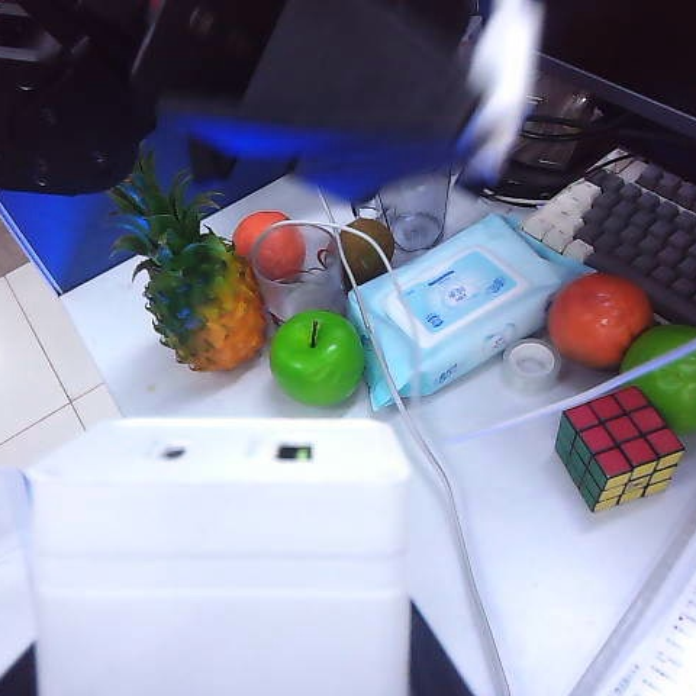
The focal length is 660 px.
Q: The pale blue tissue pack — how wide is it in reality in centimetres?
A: 16.4 centimetres
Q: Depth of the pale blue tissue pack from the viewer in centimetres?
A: 57.0 centimetres
